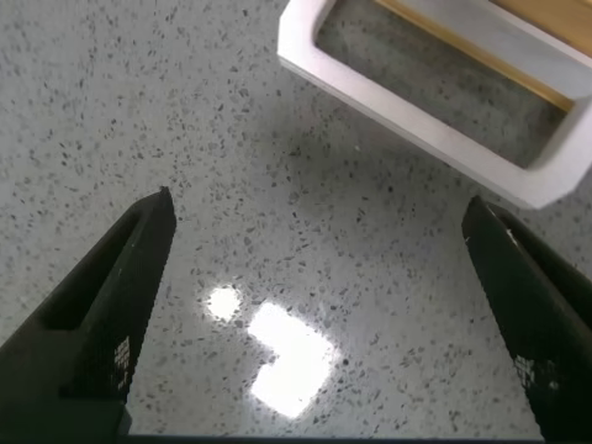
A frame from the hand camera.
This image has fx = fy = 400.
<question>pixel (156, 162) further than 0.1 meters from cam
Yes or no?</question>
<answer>yes</answer>
